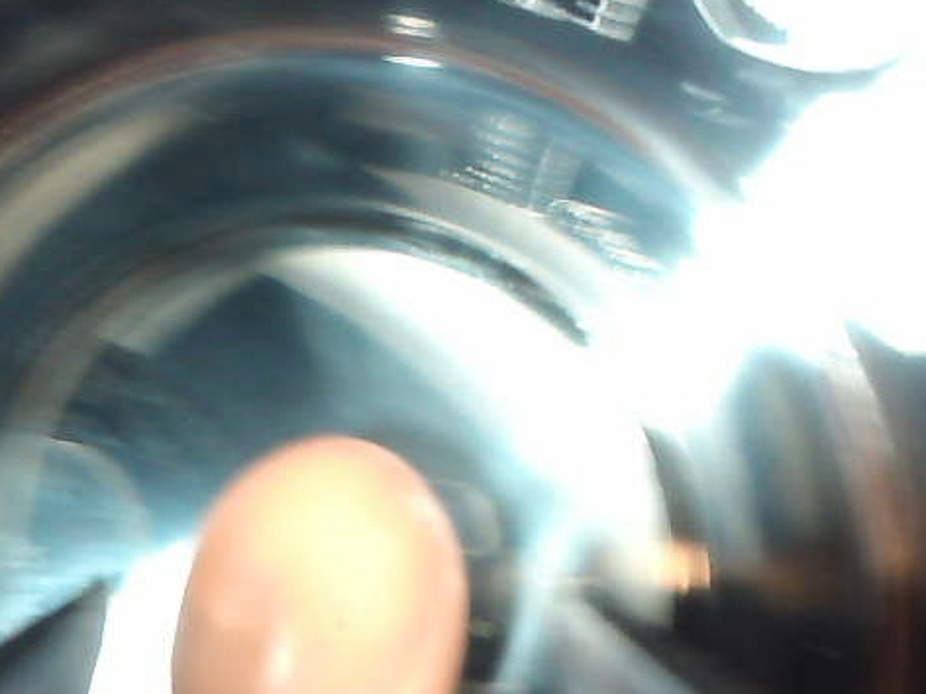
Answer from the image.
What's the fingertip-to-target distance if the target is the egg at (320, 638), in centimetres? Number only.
1.8
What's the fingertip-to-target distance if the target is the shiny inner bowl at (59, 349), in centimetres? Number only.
8.4
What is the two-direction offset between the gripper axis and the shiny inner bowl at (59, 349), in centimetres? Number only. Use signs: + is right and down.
(-5.8, -2.2)
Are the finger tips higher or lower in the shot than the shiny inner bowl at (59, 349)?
lower
